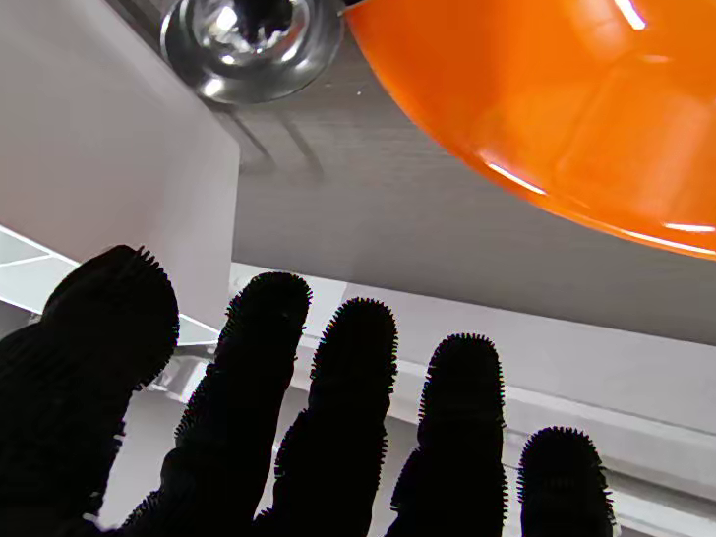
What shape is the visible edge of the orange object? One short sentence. Its visible edge is a smooth, rounded curve.
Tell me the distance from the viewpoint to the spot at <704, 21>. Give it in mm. 129 mm
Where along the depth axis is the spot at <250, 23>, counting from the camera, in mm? 94 mm
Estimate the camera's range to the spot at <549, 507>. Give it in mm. 118 mm
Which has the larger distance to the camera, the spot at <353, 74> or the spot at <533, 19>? the spot at <353, 74>
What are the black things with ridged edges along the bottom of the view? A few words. Fingers of the robot's hand
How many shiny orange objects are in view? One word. One
